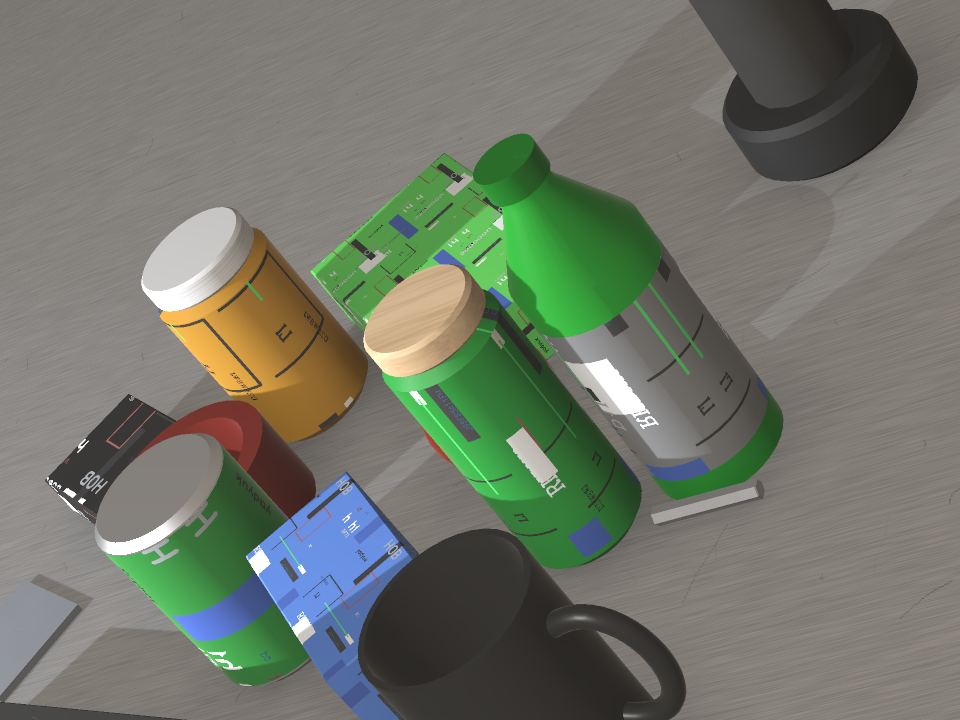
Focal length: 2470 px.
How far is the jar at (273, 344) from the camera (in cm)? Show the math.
Physical span ≈ 13.3 cm
Edge pixels: (172, 231), (340, 419)
Apparent span = √((340 - 172)² + (419 - 231)²) = 252 px
Distance = focal length · physical span / apparent span = 2470 · 13.3 / 252 = 130.4 cm
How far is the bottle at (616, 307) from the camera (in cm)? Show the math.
Physical span ≈ 19.0 cm
Edge pixels: (492, 146), (748, 478)
Apparent span = √((748 - 492)² + (478 - 146)²) = 419 px
Distance = focal length · physical span / apparent span = 2470 · 19.0 / 419 = 112.0 cm
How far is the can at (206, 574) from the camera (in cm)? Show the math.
Physical span ≈ 7.3 cm
Edge pixels: (166, 615), (277, 506)
Apparent span = √((277 - 166)² + (615 - 506)²) = 156 px
Distance = focal length · physical span / apparent span = 2470 · 7.3 / 156 = 115.6 cm
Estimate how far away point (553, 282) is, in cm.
103.3
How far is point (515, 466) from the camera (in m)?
1.075
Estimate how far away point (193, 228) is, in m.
1.298
